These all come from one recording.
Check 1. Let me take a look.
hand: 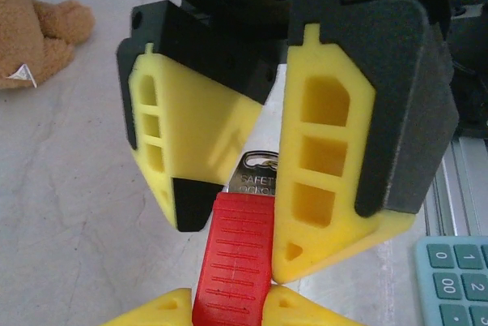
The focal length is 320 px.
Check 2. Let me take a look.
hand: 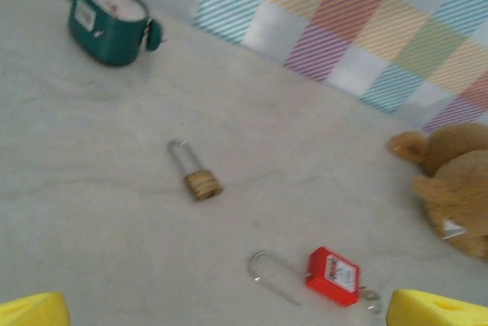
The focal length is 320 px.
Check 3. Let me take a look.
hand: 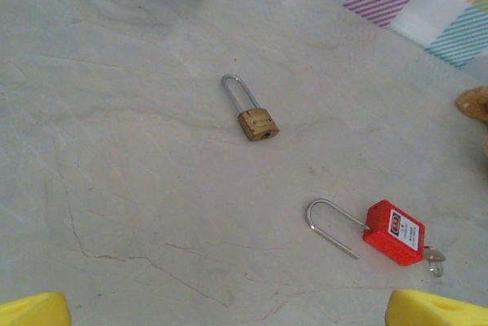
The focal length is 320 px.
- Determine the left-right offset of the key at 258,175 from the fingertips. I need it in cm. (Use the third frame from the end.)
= 1.1 to the right
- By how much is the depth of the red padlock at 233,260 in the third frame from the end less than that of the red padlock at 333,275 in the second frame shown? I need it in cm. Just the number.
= 20.2
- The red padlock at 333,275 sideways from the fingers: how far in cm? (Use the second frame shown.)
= 10.0 to the right
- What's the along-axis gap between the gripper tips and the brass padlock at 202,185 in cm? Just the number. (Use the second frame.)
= 20.4
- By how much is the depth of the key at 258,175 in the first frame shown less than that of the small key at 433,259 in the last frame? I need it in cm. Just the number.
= 17.4
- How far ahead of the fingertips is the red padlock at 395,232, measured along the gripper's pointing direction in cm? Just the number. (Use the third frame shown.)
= 15.1
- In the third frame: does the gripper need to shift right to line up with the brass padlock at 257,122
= yes
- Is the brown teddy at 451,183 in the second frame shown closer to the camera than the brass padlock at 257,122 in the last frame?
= no
